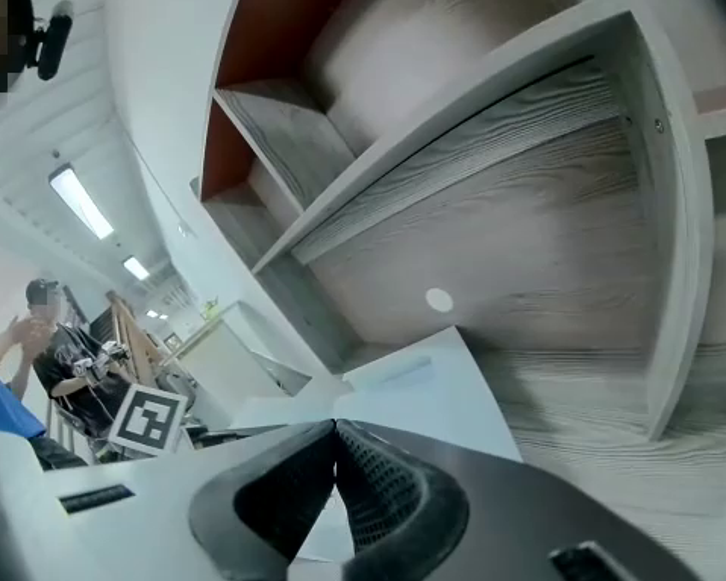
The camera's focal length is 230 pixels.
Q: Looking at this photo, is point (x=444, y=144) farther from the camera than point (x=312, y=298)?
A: No
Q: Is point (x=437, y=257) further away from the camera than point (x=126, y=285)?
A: No
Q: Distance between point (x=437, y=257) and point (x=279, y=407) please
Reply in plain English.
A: The straight-line distance between point (x=437, y=257) and point (x=279, y=407) is 0.46 metres.
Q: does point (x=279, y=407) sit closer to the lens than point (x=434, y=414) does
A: No
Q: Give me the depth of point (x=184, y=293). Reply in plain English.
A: Point (x=184, y=293) is at a depth of 3.18 metres.
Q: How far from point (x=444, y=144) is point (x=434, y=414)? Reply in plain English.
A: From point (x=434, y=414) to point (x=444, y=144) it is 0.34 metres.
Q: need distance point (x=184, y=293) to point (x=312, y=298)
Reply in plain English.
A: The distance from point (x=184, y=293) to point (x=312, y=298) is 3.85 metres.
